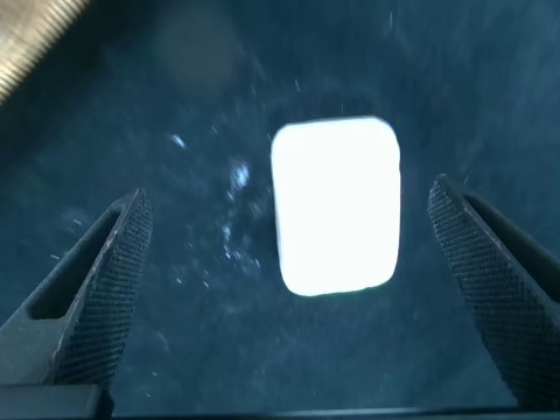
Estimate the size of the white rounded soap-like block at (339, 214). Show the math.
Actual size ≈ 8.8 cm
Opposite edges: (332, 119), (346, 291)
Size in pixels = √((346 - 332)² + (291 - 119)²) = 173 px
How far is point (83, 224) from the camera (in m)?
0.19
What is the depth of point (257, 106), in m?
0.18
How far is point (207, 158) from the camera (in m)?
0.18
